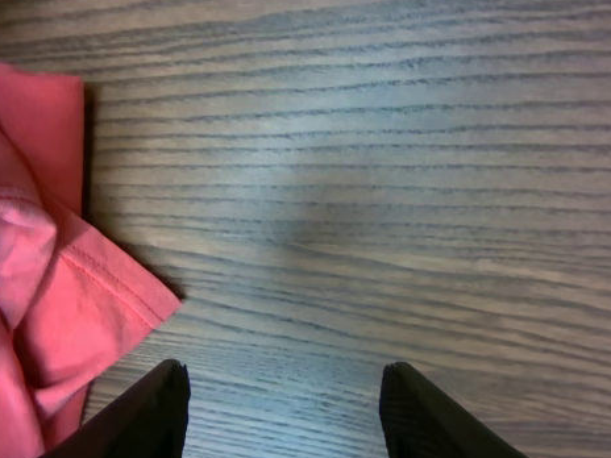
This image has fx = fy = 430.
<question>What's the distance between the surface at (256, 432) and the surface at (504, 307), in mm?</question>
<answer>~134 mm</answer>
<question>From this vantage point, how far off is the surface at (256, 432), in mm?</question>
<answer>~212 mm</answer>
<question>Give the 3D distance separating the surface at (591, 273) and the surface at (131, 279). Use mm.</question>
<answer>~206 mm</answer>
